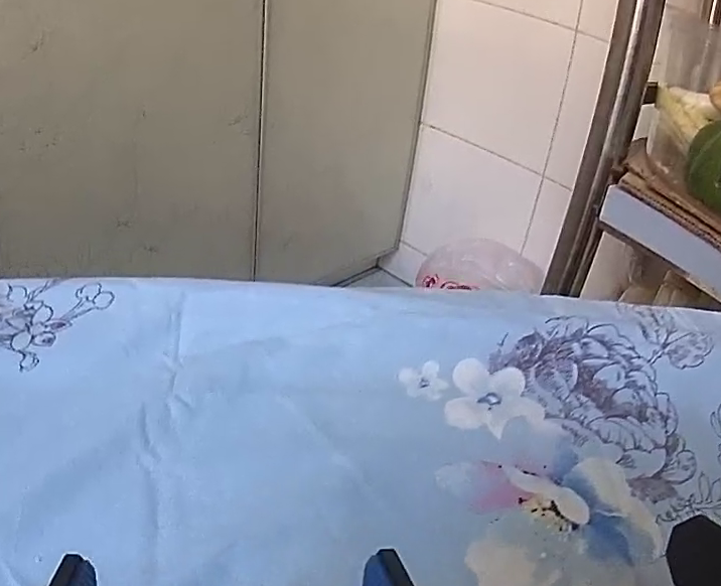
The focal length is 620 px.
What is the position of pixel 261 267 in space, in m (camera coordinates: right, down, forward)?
(-0.153, -0.041, 0.962)

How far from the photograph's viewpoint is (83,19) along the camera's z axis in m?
0.56

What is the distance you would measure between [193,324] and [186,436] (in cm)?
6.5

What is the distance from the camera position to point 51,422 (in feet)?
0.75

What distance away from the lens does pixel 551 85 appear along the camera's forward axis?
915 mm

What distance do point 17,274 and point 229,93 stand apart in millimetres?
344

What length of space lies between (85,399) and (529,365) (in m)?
0.21

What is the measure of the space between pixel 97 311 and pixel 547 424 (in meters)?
0.22

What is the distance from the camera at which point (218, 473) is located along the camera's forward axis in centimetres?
22.3

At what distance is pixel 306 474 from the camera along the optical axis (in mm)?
232

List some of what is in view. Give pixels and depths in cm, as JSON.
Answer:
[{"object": "pale blue floral cloth", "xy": [240, 493], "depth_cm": 21.9}, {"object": "grey cabinet doors", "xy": [89, 91], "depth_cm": 60.3}]

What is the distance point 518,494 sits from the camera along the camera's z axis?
24.3cm

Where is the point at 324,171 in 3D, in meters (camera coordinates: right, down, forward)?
(-0.051, -0.191, 0.969)

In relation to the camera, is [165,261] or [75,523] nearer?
[75,523]

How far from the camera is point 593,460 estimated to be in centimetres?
26.7

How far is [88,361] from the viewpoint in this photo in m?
0.26

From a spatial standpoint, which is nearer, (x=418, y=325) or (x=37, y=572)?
(x=37, y=572)
